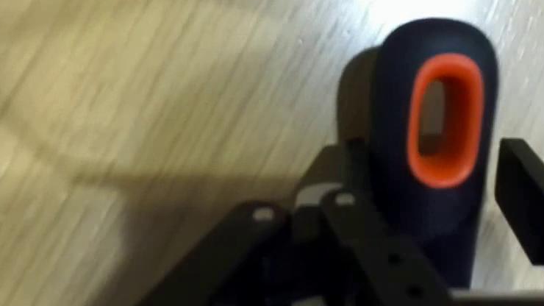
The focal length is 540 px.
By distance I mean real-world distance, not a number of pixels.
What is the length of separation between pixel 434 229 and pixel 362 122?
46 millimetres

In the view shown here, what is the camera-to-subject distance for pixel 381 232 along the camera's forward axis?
105 millimetres

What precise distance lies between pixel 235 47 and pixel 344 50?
0.036 meters

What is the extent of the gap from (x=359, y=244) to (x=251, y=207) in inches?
1.15

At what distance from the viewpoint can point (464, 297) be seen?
0.311 ft

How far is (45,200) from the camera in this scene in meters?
0.178

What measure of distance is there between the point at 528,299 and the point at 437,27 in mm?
74

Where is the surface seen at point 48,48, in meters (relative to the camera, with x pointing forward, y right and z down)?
(0.175, -0.069, -0.033)

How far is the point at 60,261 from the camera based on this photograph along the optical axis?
0.588 ft

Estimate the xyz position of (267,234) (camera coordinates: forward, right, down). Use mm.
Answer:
(113, -1, 17)

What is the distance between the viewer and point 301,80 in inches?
6.96

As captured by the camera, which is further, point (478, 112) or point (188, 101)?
point (188, 101)

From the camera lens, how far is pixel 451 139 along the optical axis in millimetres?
146

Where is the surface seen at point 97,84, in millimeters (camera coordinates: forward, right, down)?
(176, -54, -22)

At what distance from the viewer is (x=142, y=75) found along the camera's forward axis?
0.577ft

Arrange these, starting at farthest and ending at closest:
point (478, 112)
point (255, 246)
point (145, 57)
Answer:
1. point (145, 57)
2. point (478, 112)
3. point (255, 246)

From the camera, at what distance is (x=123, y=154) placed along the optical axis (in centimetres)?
17.7

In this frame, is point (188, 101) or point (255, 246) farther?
point (188, 101)

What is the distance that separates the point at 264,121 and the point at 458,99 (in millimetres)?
64

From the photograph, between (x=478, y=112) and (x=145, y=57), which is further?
(x=145, y=57)

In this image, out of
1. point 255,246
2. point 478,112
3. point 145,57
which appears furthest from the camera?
point 145,57

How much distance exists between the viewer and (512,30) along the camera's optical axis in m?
0.177

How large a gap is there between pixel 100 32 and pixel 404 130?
0.330ft
